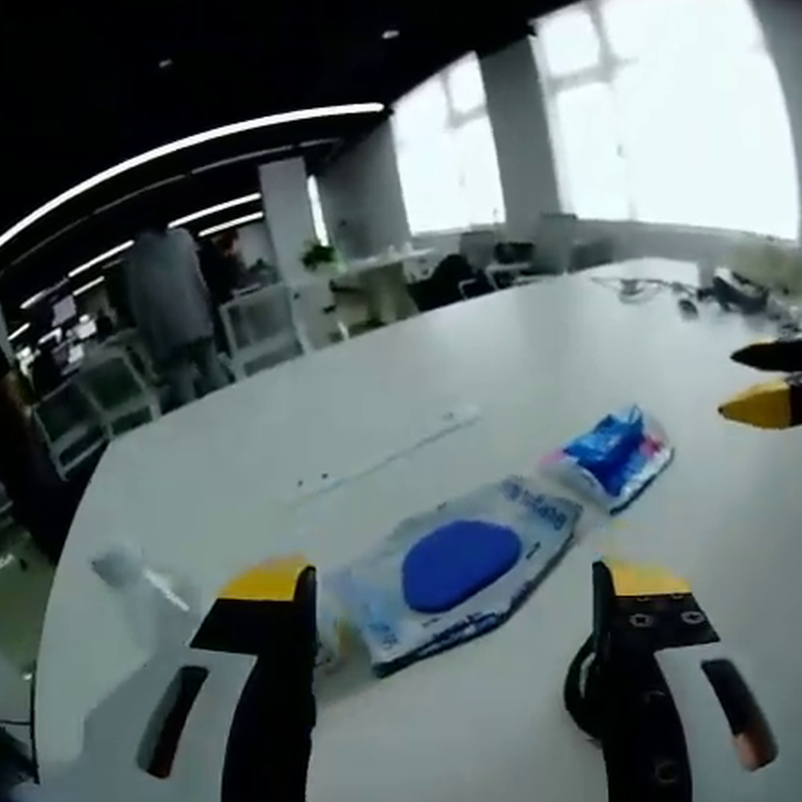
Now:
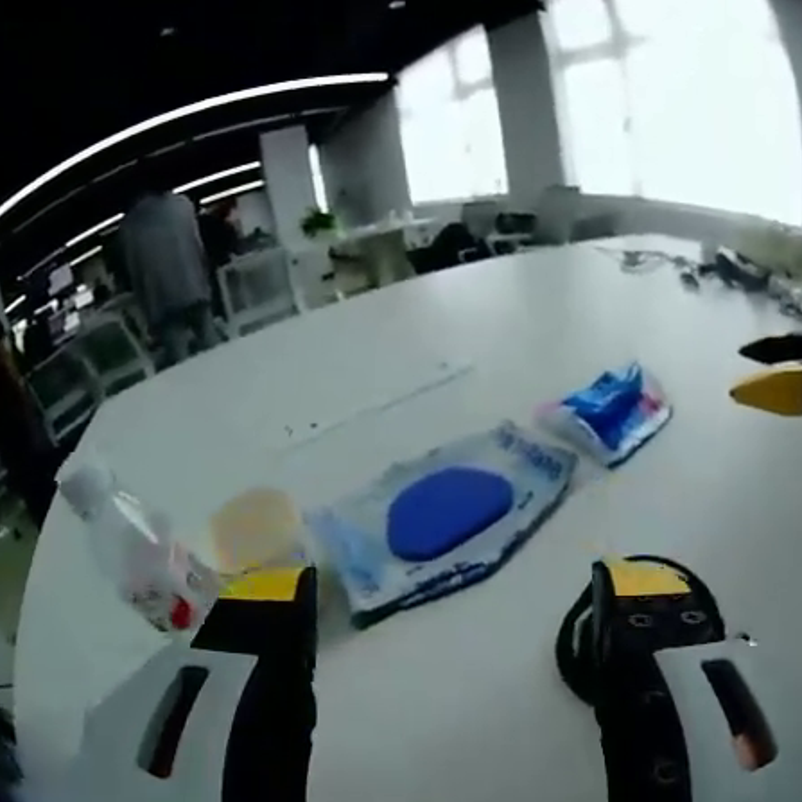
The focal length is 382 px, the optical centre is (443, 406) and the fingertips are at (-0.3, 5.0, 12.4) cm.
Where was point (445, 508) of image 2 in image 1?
[456, 560]
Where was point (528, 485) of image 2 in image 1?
[535, 536]
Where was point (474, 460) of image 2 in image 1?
[482, 512]
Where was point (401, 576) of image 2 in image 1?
[418, 629]
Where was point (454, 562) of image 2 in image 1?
[467, 613]
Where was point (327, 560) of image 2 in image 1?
[347, 617]
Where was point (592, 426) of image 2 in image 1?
[595, 474]
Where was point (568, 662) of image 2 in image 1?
[576, 702]
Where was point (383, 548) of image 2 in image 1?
[399, 602]
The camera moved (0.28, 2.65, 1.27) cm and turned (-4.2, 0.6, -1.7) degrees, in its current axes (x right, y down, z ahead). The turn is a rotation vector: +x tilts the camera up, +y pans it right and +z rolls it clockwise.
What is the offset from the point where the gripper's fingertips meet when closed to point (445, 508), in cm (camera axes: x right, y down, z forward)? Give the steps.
Same point in image 1: (456, 560)
Lens distortion: too large to triangulate
Estimated depth ≈ 29.5 cm
Right of the camera ≈ 0.2 cm
Down from the camera ≈ 8.1 cm
Offset = (right, down, depth) - fingertips = (0.2, 8.1, 29.5) - (-0.3, 5.0, 12.4) = (0.5, 3.1, 17.1) cm
Would closing now pinch that exact spot? no
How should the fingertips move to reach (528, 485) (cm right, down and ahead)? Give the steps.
Same point in image 1: (535, 536)
Lens distortion: too large to triangulate
Estimated depth ≈ 31.2 cm
Right of the camera ≈ 7.1 cm
Down from the camera ≈ 6.6 cm
Offset = (right, down, depth) - fingertips = (7.1, 6.6, 31.2) - (-0.3, 5.0, 12.4) = (7.4, 1.6, 18.8) cm
Would closing now pinch that exact spot? no
